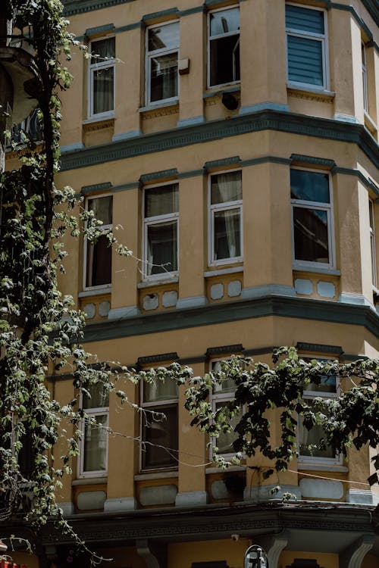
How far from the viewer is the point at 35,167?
13195mm

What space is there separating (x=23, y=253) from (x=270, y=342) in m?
6.93

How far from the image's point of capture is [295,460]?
18.2m

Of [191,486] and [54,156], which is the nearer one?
[54,156]

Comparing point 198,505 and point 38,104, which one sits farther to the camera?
point 198,505

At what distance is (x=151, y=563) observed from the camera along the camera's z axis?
19.0 metres

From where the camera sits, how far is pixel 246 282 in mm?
19312

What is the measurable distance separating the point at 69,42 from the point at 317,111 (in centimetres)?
863

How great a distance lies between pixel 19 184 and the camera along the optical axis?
42.8 ft

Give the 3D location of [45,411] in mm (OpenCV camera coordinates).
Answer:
(-1635, 1454, 12961)

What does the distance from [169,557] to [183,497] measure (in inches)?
47.7

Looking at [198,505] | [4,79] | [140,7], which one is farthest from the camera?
[140,7]

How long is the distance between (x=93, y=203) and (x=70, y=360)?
3.21m

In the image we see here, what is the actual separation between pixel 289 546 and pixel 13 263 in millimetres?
7932

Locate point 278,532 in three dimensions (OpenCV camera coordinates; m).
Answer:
(1.38, 3.86, 17.70)

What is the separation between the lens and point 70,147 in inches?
862

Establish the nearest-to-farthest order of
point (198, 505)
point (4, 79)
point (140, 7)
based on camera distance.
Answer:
point (4, 79)
point (198, 505)
point (140, 7)

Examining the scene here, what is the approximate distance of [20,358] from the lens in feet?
40.7

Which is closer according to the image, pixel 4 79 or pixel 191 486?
pixel 4 79

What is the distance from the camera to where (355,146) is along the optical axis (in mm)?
20516

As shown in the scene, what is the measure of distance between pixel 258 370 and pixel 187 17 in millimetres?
9998

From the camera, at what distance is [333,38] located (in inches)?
823

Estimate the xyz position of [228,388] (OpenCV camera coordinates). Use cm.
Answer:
(66, 177, 1917)
